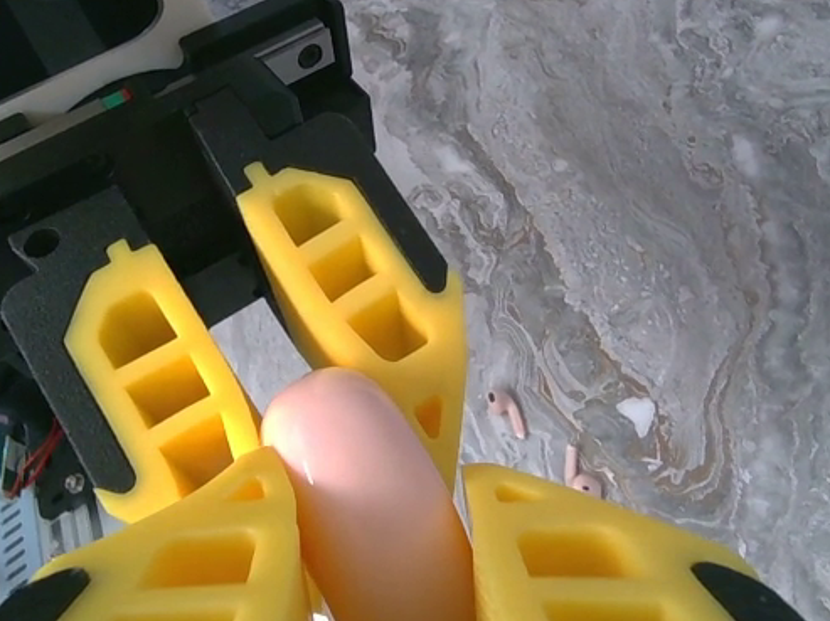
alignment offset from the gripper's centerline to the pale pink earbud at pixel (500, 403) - Right: 7 cm, down: 18 cm.
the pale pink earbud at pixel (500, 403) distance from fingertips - 30 cm.
